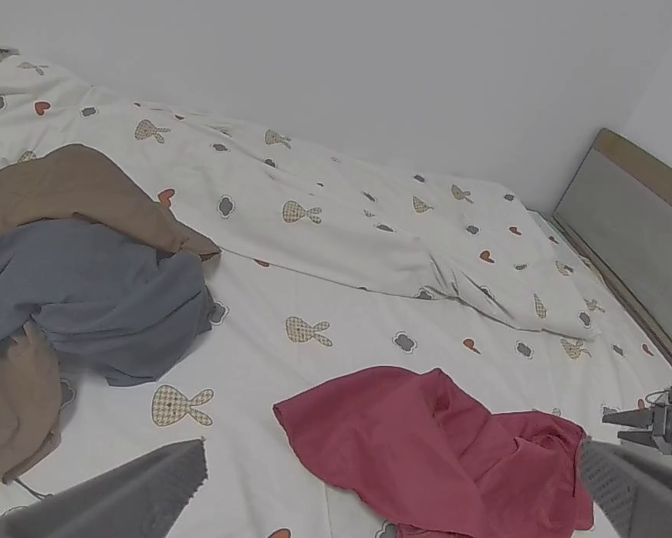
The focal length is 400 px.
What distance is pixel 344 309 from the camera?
2.440 feet

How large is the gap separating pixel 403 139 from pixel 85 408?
1.108 metres

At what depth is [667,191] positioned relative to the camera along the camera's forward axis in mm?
994

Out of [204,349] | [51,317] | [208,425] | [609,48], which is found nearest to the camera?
[51,317]

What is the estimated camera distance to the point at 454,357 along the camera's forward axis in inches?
28.05

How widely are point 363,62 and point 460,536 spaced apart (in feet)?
3.708

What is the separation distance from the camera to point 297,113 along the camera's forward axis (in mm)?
1141

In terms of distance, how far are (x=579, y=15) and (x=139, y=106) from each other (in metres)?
1.363

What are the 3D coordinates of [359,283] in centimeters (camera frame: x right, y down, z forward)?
(4.7, 3.0, 80.5)

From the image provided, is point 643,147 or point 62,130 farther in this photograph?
point 643,147

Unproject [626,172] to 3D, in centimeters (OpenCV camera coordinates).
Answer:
(100.0, -32.9, 113.7)

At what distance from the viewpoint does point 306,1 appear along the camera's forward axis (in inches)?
37.34

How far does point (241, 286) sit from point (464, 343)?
438mm

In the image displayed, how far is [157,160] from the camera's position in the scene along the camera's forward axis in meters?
0.854

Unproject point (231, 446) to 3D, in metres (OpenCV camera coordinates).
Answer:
(-0.135, 0.222, 0.479)

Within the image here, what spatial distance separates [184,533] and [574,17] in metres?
1.572

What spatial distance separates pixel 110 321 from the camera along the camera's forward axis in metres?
0.438

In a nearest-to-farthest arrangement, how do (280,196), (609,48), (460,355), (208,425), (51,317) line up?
(51,317) < (208,425) < (460,355) < (280,196) < (609,48)

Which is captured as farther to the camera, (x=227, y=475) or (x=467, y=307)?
(x=467, y=307)

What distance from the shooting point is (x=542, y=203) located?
145.4cm

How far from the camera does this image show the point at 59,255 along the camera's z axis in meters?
0.440

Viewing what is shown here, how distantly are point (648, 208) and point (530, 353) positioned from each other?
2.439 ft

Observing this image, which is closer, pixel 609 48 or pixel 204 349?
pixel 204 349
